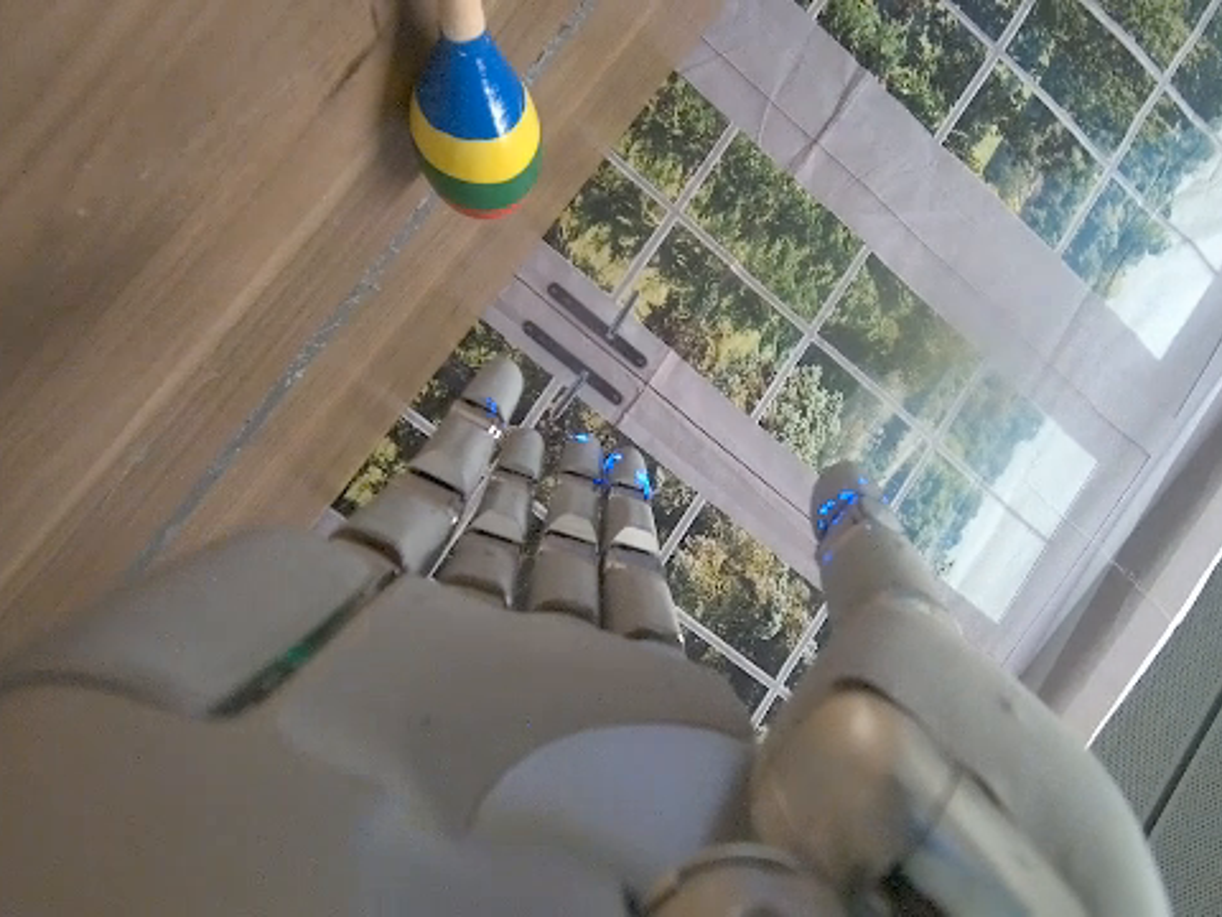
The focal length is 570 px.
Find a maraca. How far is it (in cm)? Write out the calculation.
Position in the image: (477, 126)
Endpoints: (411, 109), (533, 109)
Size in the image = 533 - 411 = 122 px
Real size ≈ 5.0 cm
Depth = focal length · real size / size in the image = 570 · 5.0 / 122 = 23.4 cm
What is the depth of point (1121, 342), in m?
0.721
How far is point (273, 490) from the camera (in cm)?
40.6
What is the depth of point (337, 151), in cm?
23.3
